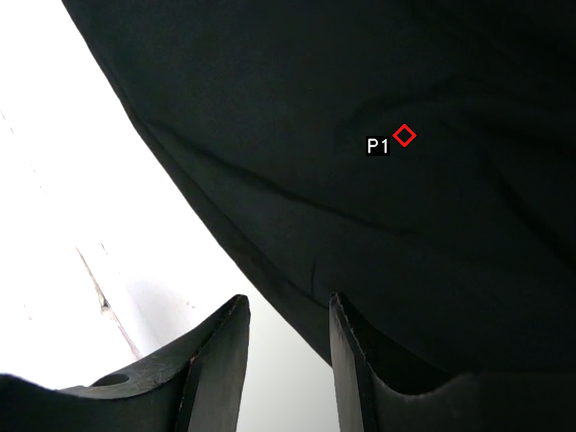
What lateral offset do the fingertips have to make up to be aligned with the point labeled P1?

Right: 6.5 cm.

